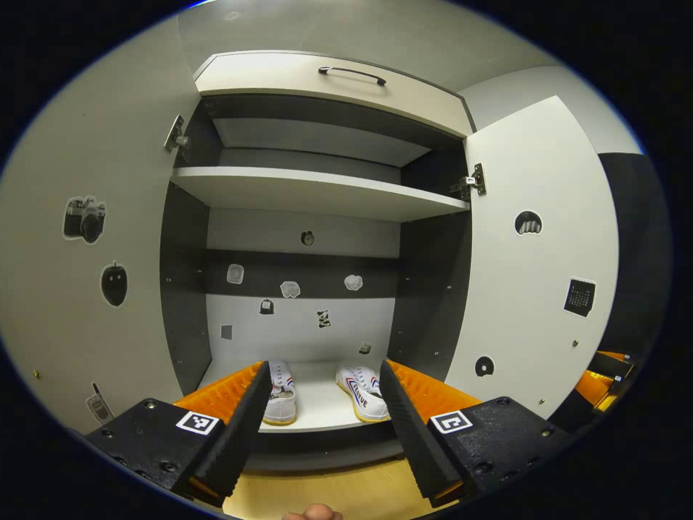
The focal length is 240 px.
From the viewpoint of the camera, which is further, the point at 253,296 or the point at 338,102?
the point at 253,296

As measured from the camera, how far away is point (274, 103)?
0.274m

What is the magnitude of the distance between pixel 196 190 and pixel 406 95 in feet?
1.337

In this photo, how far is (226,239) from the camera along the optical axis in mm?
480

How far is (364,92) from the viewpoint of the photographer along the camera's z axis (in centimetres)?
27.8

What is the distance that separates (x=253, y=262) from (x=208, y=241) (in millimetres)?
124

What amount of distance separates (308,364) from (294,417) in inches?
9.57

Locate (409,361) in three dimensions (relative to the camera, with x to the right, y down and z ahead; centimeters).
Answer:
(16.2, 28.3, 50.9)

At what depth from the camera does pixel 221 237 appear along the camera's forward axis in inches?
18.75

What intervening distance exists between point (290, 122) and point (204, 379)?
2.072ft

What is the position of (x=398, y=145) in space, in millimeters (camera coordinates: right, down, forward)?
(122, -292, 455)

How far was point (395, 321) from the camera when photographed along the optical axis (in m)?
0.597

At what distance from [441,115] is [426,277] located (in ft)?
1.259

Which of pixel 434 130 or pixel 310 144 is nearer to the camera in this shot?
pixel 434 130

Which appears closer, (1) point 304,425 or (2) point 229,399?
(2) point 229,399

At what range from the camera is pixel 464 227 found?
38.6cm

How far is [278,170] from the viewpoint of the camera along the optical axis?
10.68 inches

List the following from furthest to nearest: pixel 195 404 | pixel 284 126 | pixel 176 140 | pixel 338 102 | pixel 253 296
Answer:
pixel 253 296 > pixel 284 126 > pixel 338 102 > pixel 176 140 > pixel 195 404

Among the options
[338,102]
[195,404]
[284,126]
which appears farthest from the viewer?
[284,126]

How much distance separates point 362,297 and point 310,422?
36.3 centimetres

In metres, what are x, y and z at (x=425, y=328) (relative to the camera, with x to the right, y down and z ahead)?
(0.179, 0.170, 0.474)

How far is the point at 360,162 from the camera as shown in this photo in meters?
0.565

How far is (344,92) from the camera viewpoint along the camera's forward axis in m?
0.268
